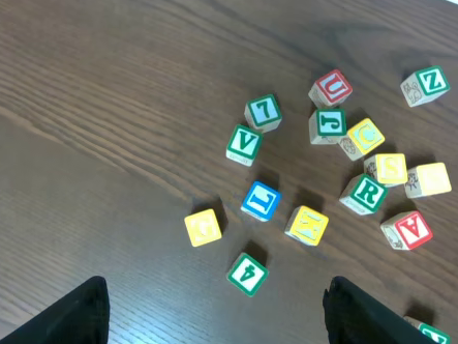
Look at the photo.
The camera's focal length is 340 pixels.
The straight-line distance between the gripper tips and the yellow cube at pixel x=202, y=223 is 23.6 cm.
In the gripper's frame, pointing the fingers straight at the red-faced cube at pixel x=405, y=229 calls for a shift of 18.8 cm to the right and 11.7 cm down.
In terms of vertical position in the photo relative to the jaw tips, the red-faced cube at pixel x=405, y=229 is further up.
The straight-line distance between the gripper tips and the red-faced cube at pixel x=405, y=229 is 29.9 cm.
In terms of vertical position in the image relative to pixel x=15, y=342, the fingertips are further up.
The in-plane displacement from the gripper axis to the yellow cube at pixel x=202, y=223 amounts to 1.2 cm to the left and 11.4 cm down.
